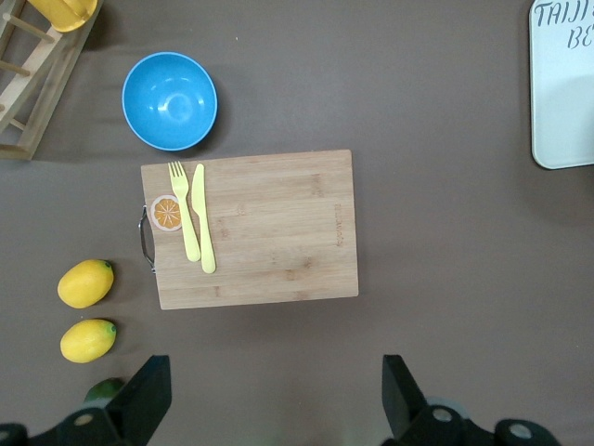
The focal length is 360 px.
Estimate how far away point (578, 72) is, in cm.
55.6
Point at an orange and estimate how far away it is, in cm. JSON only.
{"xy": [165, 216], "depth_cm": 56.6}
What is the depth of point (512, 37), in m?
0.55
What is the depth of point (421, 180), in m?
0.58
